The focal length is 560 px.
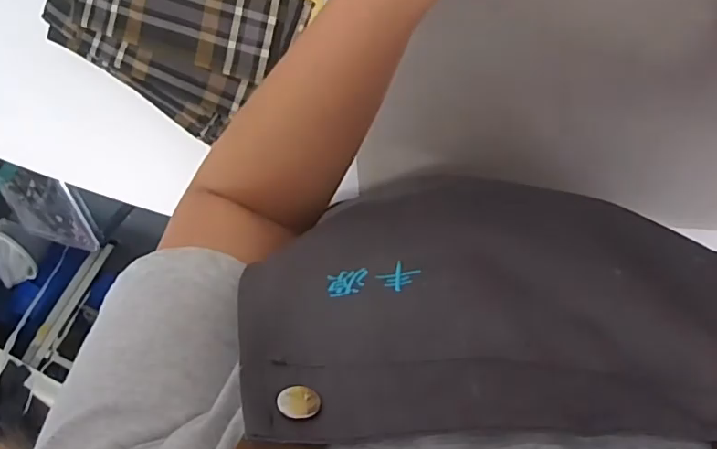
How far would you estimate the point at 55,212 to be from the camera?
4.013ft

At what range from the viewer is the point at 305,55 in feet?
0.954

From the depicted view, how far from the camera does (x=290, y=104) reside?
29.6 centimetres

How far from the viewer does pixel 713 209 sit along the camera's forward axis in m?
0.424

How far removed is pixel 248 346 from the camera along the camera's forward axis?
202 mm

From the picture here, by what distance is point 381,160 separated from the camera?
1.554 feet

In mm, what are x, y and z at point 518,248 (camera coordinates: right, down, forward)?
(73, 13, 254)

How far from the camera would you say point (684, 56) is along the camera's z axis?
339mm

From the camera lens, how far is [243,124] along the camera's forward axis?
31.0cm

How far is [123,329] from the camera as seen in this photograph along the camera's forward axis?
23.9 cm
